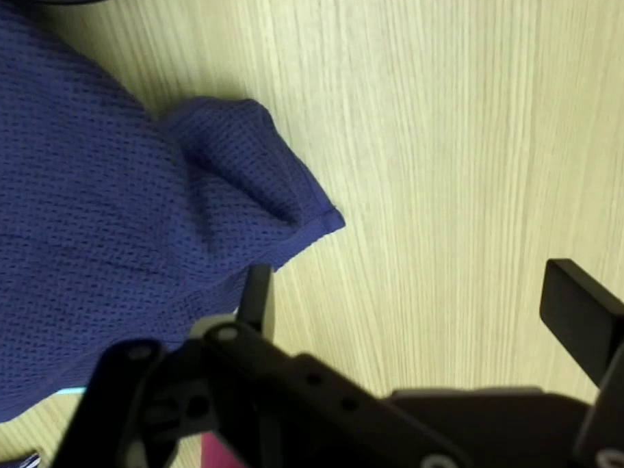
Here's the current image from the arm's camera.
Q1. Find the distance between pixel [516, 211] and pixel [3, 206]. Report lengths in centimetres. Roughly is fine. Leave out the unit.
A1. 35

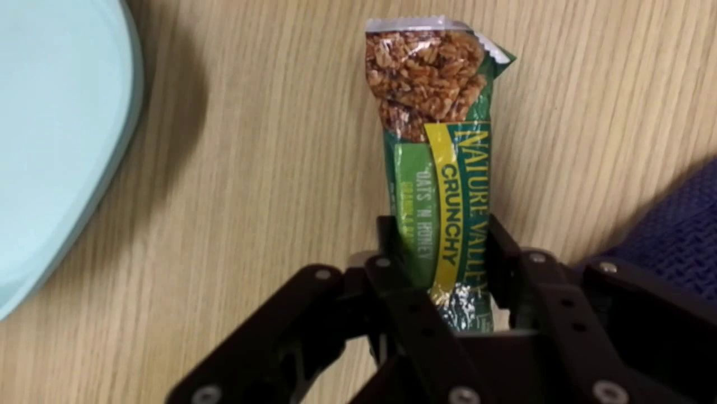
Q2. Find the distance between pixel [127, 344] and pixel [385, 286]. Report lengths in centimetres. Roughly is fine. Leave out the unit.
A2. 15

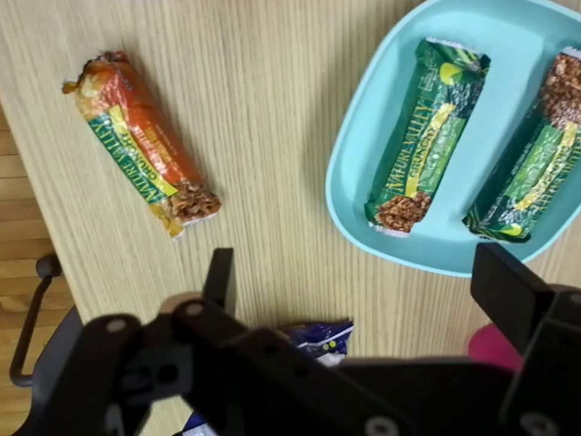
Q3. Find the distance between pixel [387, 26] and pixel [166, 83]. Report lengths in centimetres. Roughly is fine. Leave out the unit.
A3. 15

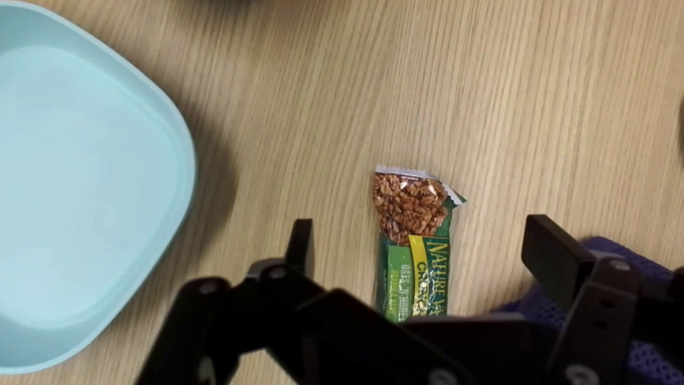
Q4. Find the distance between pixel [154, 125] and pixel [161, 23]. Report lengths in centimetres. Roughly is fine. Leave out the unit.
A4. 7

